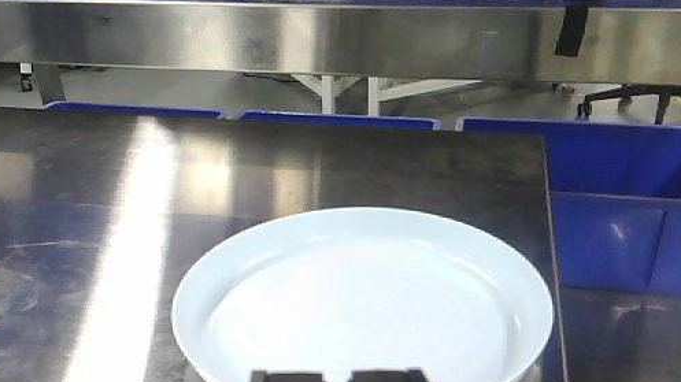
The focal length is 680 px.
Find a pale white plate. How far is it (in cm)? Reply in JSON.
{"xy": [335, 292], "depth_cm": 37.1}
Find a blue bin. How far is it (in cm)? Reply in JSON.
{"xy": [659, 208], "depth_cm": 95.6}
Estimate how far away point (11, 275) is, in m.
0.40
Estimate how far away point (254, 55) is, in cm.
60.7
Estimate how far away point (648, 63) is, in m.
0.53
